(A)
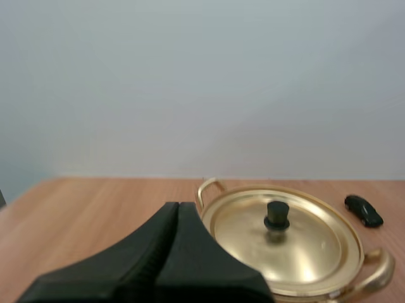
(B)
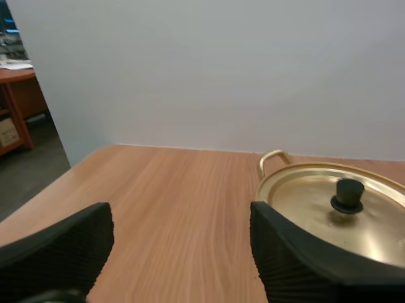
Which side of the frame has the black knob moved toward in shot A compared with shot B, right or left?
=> left
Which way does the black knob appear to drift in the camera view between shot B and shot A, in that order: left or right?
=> left
